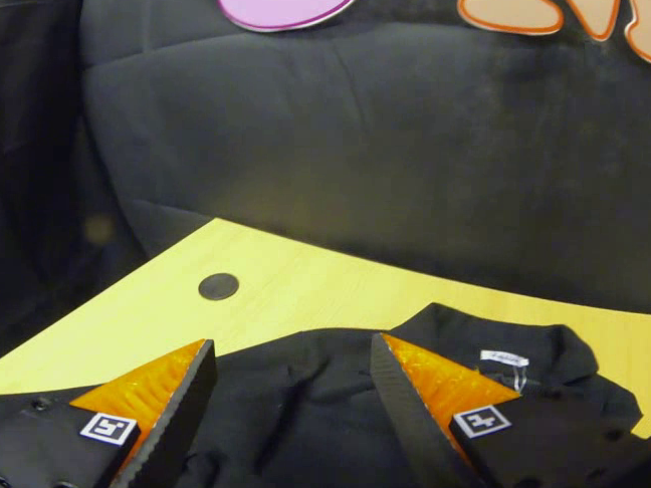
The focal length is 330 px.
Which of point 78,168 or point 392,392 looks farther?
point 78,168

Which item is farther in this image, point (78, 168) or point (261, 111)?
point (78, 168)

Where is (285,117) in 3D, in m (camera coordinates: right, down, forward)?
(-0.051, -0.198, 0.425)

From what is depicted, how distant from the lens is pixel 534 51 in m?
0.240

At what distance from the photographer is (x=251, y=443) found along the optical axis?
18.5cm

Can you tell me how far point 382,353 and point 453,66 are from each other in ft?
1.100

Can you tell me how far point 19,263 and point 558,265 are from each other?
1.180m

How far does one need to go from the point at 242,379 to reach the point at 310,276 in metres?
0.171

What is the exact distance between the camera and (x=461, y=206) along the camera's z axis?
379 millimetres

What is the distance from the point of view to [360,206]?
0.446 metres

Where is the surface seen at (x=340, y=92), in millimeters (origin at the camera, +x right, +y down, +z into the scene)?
(23, -212, 372)

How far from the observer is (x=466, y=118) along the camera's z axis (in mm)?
322

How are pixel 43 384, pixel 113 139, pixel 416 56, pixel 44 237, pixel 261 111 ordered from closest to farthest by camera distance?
pixel 43 384, pixel 416 56, pixel 261 111, pixel 113 139, pixel 44 237

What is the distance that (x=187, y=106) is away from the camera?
0.477 metres

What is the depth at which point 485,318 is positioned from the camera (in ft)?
1.021

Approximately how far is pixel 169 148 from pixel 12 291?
0.687 m

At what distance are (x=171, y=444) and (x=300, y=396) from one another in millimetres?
169

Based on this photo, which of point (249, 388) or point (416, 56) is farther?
point (416, 56)

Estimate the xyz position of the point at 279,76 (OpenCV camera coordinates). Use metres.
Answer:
(-0.056, -0.258, 0.395)

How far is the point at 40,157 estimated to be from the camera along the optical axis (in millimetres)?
629

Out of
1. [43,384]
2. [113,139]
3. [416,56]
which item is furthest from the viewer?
[113,139]

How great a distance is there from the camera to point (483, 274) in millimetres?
408

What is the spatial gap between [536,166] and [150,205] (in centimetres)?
71.1
